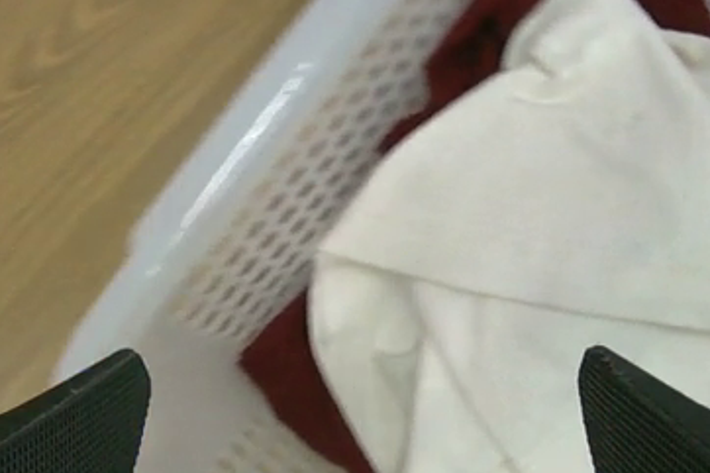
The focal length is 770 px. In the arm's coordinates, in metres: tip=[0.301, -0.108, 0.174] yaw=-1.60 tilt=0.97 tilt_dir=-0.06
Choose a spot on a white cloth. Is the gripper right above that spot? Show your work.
White cloth: pixel (640, 195)
Where the gripper would land: (356, 357)
Offset right in the image ≈ 0.089 m
Offset up in the image ≈ 0.051 m
Image right, in the arm's axes = (cos(yaw), sin(yaw)) = (cos(-1.60), sin(-1.60)) = (-0.029, -1.000)
Image up, in the arm's axes = (-sin(yaw), cos(yaw)) = (1.000, -0.029)
Move = offset right × image right + offset up × image up = 0.089 × (-0.029, -1.000) + 0.051 × (1.000, -0.029) = (0.048, -0.090) m
New position = tip + move = (0.301, -0.108) + (0.048, -0.090) = (0.349, -0.198) m
Distance to move = √(0.048² + (-0.090)²) = 0.102 m
Lined up (within 0.02 m)? 0.102 ≥ 0.02, so no
